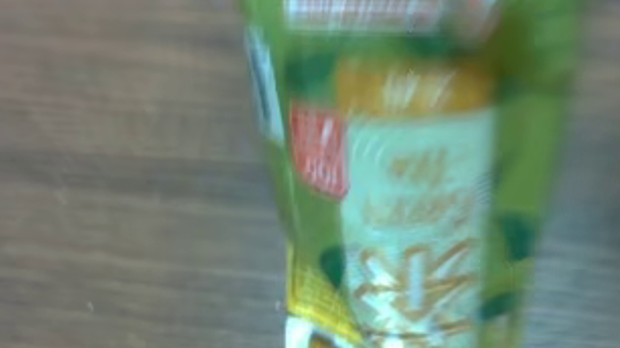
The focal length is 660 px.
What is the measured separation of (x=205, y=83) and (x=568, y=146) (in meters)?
0.086

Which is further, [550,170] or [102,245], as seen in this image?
[102,245]

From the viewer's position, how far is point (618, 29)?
5.26 inches

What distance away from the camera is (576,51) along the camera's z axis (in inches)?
5.42

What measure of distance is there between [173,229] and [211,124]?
0.115ft

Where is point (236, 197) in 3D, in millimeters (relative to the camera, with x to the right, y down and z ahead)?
(-19, 6, 175)

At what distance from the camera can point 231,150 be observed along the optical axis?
17.0 cm

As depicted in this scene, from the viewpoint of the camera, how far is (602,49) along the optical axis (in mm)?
136

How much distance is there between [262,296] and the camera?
0.189 metres

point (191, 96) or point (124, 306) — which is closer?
point (191, 96)

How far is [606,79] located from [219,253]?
0.358 ft

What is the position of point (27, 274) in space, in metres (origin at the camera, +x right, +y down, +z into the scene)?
(-0.083, 0.030, 0.206)

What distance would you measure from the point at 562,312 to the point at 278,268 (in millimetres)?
78

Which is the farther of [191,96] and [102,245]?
[102,245]

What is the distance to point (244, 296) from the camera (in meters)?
0.190

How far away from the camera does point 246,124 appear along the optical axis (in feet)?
0.542

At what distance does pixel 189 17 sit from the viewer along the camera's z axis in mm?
157

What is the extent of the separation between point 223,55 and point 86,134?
4.5 cm

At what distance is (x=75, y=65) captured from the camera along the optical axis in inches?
6.68

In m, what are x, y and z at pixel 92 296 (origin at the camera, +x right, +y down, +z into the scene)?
(-0.064, 0.037, 0.204)
